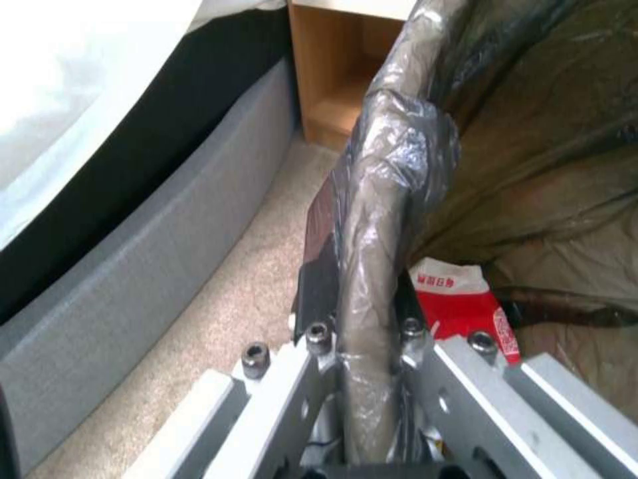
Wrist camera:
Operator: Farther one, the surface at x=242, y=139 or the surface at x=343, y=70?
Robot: surface at x=343, y=70
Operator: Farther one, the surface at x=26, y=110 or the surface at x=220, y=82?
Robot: surface at x=220, y=82
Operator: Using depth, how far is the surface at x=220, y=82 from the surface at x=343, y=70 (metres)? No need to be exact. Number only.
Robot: 0.37
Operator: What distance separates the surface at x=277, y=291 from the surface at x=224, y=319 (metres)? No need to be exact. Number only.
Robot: 0.10
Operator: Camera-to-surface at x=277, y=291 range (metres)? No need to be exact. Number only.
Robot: 0.59
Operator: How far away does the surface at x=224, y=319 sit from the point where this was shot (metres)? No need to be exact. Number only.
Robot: 0.57
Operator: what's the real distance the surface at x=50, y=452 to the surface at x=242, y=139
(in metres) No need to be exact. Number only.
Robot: 0.47
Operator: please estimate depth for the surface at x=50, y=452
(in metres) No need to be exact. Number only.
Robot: 0.47
